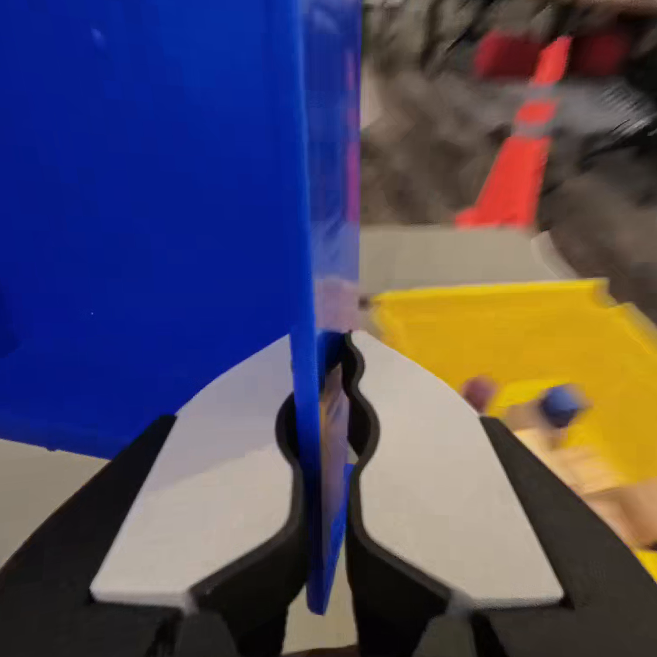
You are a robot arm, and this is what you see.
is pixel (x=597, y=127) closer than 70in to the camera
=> No.
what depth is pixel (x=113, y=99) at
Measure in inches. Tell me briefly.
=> Along the camera's viewing axis, pixel (x=113, y=99) is 7.0in out.
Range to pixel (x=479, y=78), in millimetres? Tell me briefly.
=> Pixel (x=479, y=78) sits 4053mm from the camera.
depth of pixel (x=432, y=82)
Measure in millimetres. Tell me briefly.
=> The distance between the lens and pixel (x=432, y=82) is 3857mm.
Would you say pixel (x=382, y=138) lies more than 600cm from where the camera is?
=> No.
